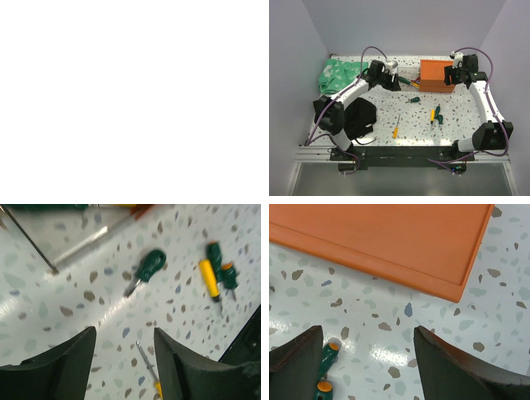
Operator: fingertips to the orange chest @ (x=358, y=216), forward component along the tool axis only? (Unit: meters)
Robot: 0.099 m.
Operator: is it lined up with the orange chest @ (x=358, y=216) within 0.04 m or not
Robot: Yes.
